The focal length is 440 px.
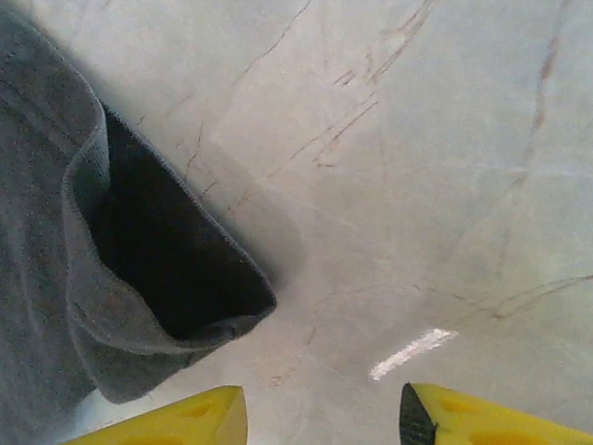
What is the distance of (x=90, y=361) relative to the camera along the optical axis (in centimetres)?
11.2

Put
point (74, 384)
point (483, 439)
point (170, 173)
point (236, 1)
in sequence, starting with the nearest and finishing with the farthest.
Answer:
1. point (483, 439)
2. point (236, 1)
3. point (170, 173)
4. point (74, 384)

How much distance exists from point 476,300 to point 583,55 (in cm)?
5.1

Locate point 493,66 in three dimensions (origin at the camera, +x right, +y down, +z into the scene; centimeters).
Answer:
(3.5, -2.7, 7.7)

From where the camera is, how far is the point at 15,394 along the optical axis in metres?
0.165

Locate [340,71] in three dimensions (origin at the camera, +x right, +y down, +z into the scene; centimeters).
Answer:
(0.9, -2.9, 8.7)

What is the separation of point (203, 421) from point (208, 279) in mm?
47

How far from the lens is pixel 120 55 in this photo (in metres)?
0.104

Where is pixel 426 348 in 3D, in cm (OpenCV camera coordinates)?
(3.1, 3.0, 10.4)

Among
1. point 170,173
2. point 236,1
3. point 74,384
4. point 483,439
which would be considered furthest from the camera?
point 74,384

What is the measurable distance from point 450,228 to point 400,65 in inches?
1.34

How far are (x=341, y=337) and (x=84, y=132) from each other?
0.273 feet

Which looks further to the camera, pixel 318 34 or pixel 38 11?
pixel 38 11

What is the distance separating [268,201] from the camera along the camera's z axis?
105 mm

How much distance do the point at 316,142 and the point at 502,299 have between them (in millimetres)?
52

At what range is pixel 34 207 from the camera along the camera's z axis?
131 mm

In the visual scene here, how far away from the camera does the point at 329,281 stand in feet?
0.350

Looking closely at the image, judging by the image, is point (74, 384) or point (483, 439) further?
point (74, 384)

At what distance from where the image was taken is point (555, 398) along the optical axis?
0.314ft

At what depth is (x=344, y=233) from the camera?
0.100 metres

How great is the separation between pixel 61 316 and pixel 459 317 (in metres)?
0.118

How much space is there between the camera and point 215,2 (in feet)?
0.299

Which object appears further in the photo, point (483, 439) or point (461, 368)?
point (461, 368)
